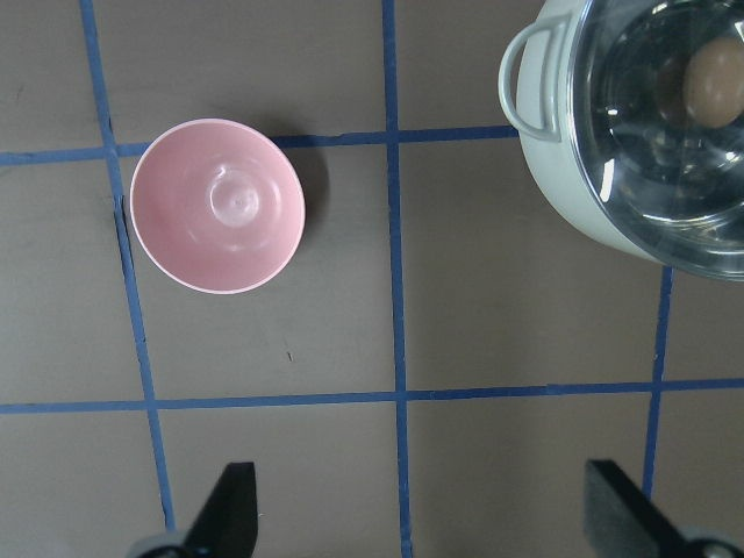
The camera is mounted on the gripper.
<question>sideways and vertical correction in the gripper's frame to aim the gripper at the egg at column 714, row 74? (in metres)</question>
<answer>right 0.217, then up 0.175</answer>
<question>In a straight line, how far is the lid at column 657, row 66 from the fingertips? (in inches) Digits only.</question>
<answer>14.1</answer>
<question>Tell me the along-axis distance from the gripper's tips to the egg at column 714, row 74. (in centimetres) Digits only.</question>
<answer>21.9</answer>
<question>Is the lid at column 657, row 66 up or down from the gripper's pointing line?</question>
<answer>up</answer>
